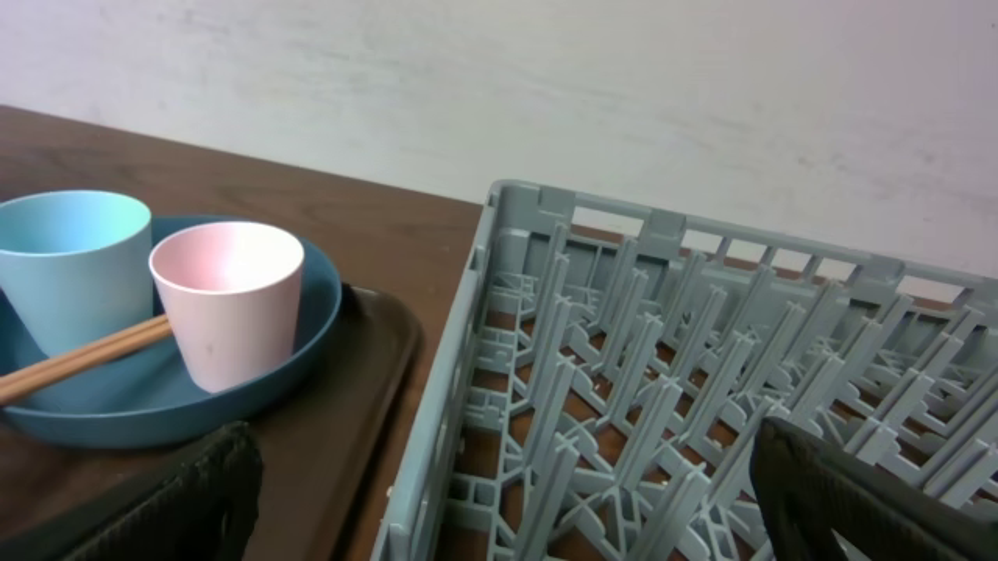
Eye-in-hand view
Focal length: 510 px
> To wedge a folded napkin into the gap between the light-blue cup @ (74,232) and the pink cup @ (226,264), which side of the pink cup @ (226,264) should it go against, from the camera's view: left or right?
left
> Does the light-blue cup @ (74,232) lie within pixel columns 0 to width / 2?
yes
